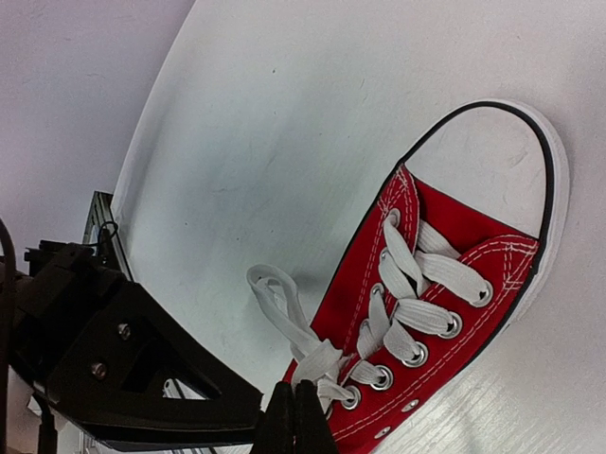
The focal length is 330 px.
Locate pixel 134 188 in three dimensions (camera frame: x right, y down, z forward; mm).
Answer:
(-257, -63, 476)

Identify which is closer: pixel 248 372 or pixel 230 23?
pixel 248 372

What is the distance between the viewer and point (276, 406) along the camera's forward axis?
0.251 ft

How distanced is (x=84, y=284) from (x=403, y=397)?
0.140m

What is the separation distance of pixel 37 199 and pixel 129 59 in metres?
0.314

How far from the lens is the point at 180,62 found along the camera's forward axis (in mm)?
431

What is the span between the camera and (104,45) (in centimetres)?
41.8

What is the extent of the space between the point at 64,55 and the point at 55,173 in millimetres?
217

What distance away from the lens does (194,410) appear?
0.104 meters

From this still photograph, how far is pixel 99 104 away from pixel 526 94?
1.940 ft

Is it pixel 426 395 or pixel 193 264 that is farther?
pixel 193 264

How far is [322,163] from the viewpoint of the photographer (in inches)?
8.50

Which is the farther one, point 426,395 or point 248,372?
point 248,372

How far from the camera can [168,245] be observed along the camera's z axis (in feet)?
1.192

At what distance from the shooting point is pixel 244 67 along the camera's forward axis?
0.301m

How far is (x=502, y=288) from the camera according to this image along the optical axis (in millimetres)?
97

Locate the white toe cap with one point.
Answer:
(492, 170)

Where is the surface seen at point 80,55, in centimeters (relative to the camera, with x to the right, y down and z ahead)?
(-35.4, -28.3, 40.2)
